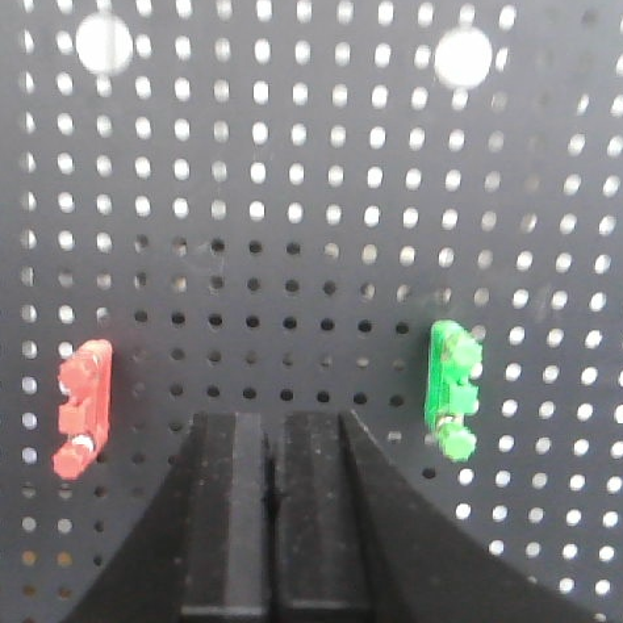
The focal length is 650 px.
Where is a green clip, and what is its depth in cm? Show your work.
Pixel: (454, 385)
Endpoints: (447, 457), (457, 322)
Span in pixels = sqrt((457 - 447)^2 + (457 - 322)^2) = 135 px
Actual span ≈ 5.6 cm
Distance = focal length * actual span / span in pixels = 650 * 5.6 / 135 = 27.0 cm
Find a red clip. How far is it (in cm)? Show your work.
Pixel: (83, 405)
Endpoints: (79, 475), (88, 340)
Span in pixels = sqrt((88 - 79)^2 + (475 - 340)^2) = 135 px
Actual span ≈ 5.8 cm
Distance = focal length * actual span / span in pixels = 650 * 5.8 / 135 = 27.9 cm
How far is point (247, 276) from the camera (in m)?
0.283
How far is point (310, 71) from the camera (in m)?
0.271
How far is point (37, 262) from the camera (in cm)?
28.2
